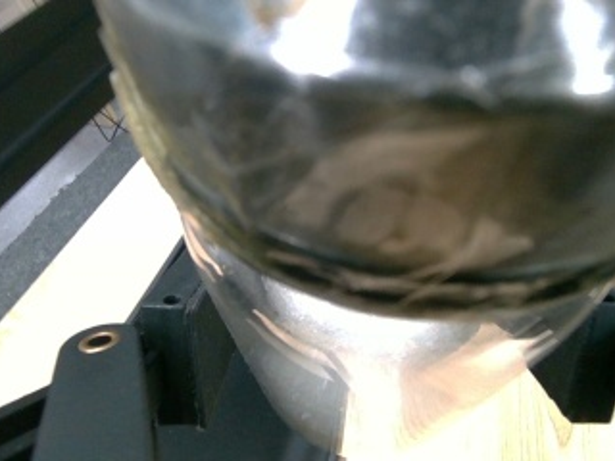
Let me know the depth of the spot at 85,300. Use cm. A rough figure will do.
Roughly 37cm.
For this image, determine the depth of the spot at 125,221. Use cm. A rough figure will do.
Roughly 43cm.
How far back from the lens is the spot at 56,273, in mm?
Roughly 398mm.
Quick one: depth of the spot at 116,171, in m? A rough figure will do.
Roughly 1.53m.
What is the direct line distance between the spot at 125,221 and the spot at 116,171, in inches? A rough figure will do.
Roughly 49in.
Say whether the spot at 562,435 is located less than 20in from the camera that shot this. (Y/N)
Y.
